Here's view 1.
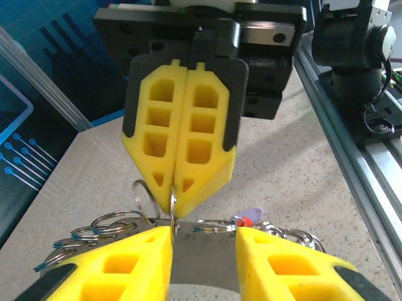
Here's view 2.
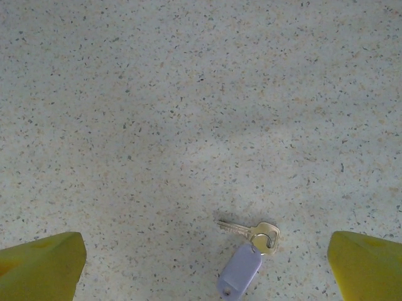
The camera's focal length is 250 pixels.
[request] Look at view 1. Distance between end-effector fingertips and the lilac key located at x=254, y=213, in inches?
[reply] 10.2 inches
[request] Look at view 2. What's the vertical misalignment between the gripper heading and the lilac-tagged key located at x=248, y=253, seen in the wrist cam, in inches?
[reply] Down 3.7 inches
